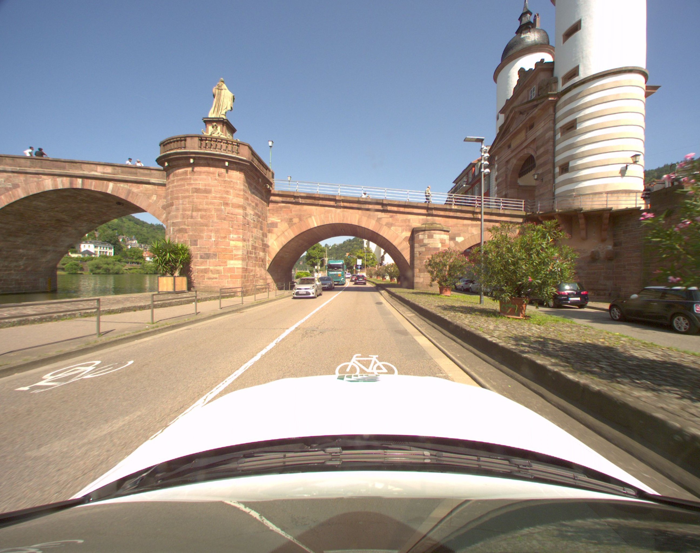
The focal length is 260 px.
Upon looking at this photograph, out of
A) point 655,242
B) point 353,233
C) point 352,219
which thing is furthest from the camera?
point 353,233

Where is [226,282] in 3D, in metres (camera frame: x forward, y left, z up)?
(16.42, 8.03, -0.44)

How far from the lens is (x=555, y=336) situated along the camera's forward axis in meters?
4.96

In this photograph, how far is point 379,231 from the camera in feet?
68.3

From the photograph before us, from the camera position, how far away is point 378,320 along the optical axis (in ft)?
29.1

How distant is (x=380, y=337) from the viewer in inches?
255

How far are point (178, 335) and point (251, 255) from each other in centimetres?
1203

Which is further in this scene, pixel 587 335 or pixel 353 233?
pixel 353 233

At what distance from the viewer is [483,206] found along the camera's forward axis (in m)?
11.3

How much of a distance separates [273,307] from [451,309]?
834 cm

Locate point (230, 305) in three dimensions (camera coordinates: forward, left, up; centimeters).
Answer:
(1268, 602, -146)

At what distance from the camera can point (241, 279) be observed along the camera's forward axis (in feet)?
55.4

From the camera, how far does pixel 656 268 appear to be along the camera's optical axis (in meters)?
2.94

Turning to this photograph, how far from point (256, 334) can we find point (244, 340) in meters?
0.67

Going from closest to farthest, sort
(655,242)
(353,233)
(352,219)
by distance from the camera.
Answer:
(655,242)
(352,219)
(353,233)

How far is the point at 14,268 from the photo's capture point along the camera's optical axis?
86.0ft

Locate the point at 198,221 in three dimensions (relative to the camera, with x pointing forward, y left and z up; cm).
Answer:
(1598, 957, 322)

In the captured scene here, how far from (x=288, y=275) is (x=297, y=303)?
13140 millimetres

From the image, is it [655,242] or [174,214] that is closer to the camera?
[655,242]

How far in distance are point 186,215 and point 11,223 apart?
21616 mm

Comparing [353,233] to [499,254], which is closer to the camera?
[499,254]

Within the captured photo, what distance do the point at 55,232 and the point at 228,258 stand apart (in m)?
25.7

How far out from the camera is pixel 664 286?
9.63 ft
